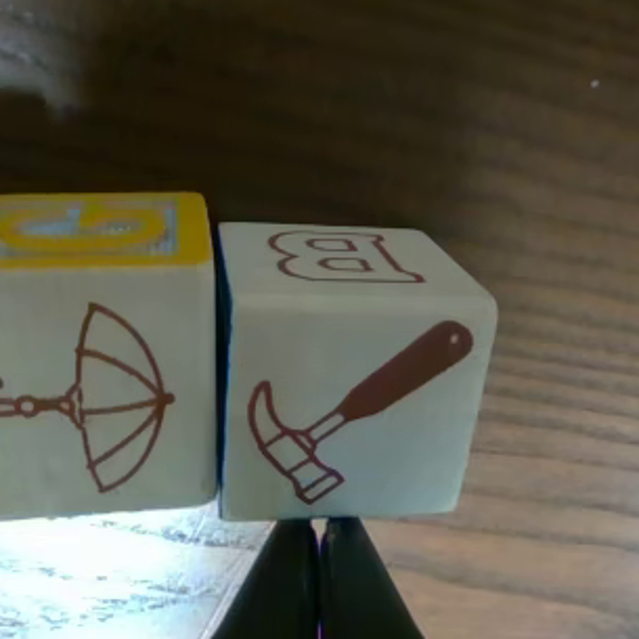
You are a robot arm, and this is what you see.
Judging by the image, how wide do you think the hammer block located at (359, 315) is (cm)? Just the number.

3.0

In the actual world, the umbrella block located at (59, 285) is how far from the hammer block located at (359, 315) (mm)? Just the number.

31

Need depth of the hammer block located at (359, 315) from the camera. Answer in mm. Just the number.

74

